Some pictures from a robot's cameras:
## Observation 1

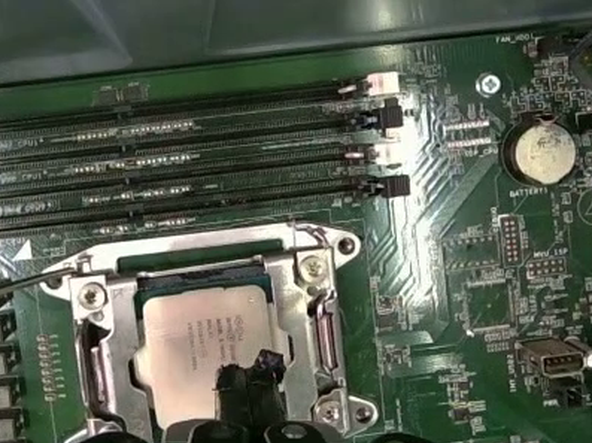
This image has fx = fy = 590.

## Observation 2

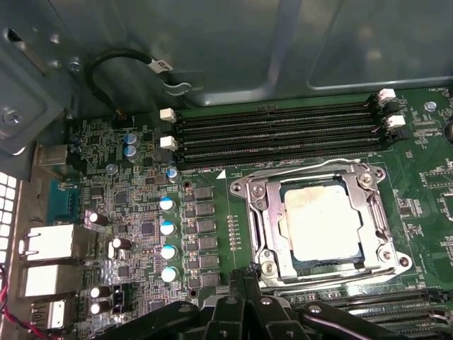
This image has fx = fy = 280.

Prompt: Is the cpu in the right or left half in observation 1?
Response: Left

